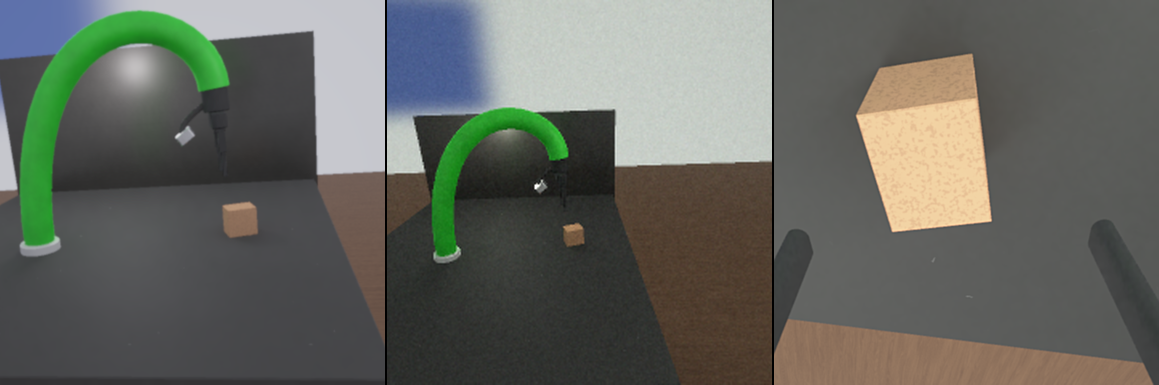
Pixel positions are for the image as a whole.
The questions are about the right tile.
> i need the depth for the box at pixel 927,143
It's roughly 17.9 cm from the lens.
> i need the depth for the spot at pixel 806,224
It's roughly 28.8 cm from the lens.
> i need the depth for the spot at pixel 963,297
It's roughly 33.5 cm from the lens.
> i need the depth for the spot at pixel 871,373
It's roughly 191.4 cm from the lens.
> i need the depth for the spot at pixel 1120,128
It's roughly 24.8 cm from the lens.
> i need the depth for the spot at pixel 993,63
It's roughly 22.4 cm from the lens.
